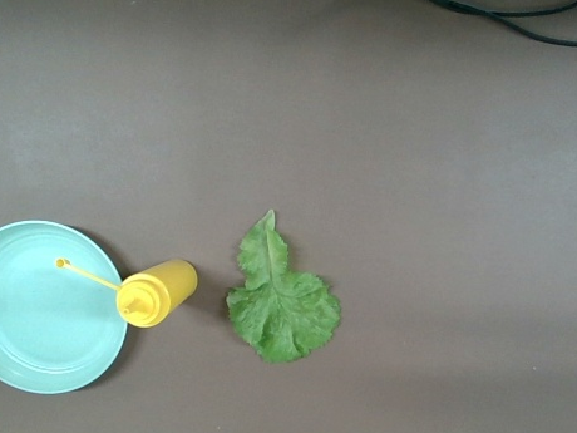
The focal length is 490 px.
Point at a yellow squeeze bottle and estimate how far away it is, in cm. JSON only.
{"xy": [159, 293], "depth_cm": 41.6}
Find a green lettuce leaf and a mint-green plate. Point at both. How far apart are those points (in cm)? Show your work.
Green lettuce leaf: pixel (281, 304), depth ~ 55.3 cm
Mint-green plate: pixel (21, 320), depth ~ 56.2 cm
Offset in the image plane ~ 30.3 cm
Depth offset = 56.2 - 55.3 = 0.9 cm
Straight-line distance = sqrt(offset in the image plane**2 + depth offset**2) = sqrt(30.3**2 + 0.9**2) = 30.3 cm
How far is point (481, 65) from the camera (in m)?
0.523
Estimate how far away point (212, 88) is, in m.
0.532
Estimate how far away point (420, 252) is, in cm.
55.0
